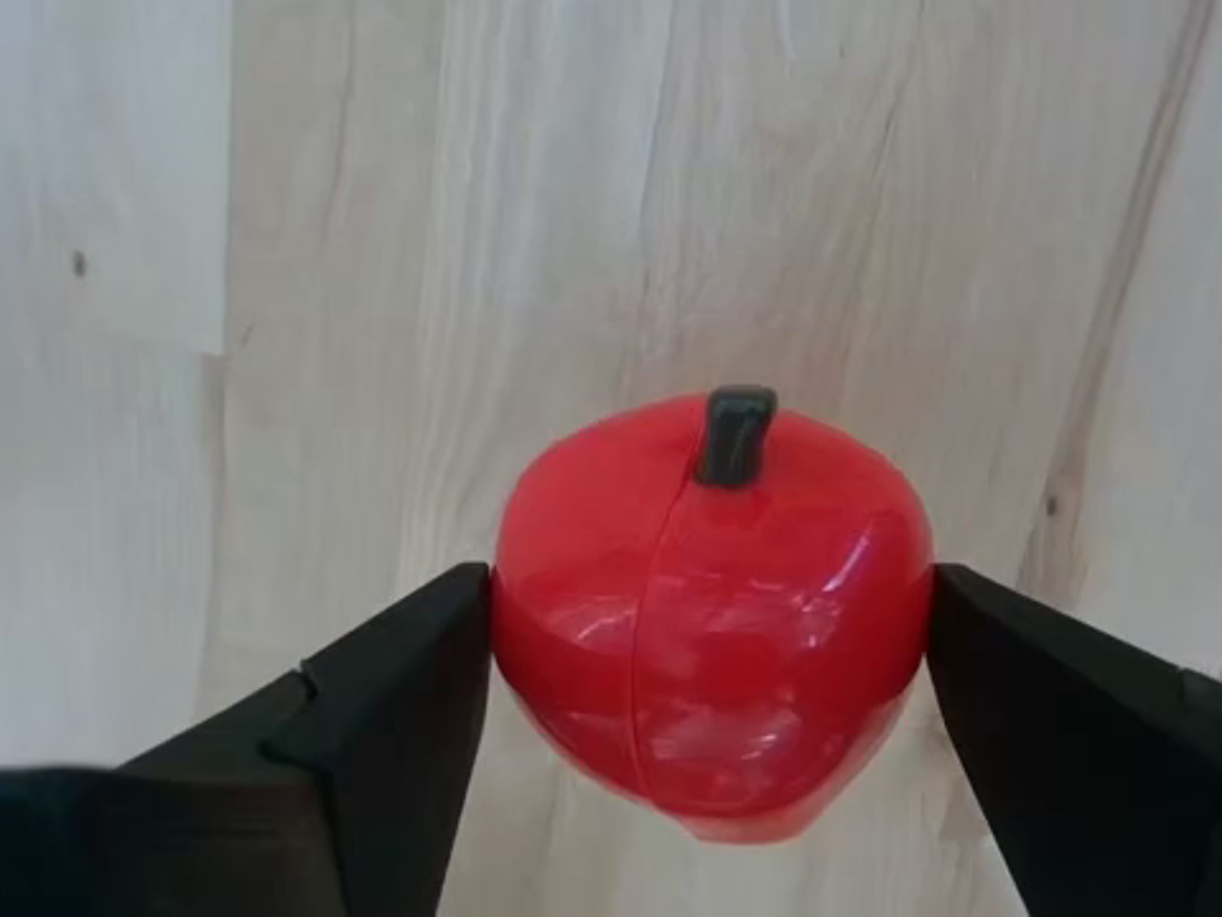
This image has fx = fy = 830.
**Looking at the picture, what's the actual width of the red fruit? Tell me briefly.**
That'd be about 5.2 centimeters.

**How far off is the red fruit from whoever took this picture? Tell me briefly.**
Roughly 8.7 centimeters.

